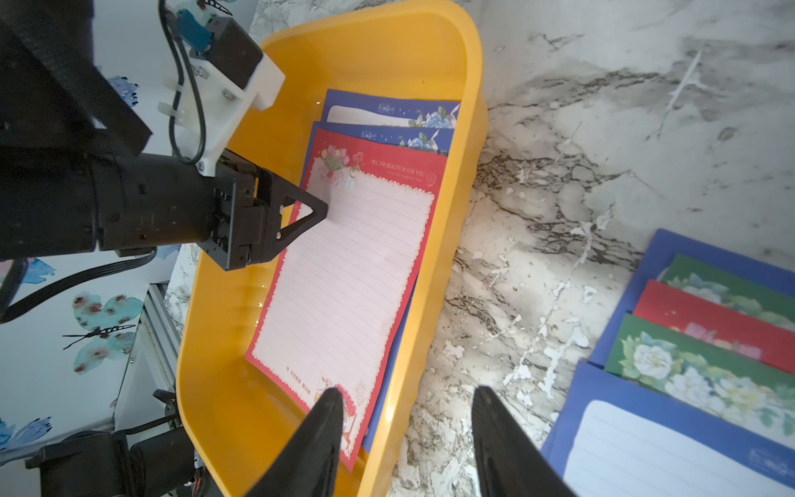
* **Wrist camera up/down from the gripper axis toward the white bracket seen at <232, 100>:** up
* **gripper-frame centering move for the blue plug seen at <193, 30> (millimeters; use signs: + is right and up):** [-115, 119]
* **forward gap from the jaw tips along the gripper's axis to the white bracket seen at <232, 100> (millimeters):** 126
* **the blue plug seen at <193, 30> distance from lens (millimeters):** 152
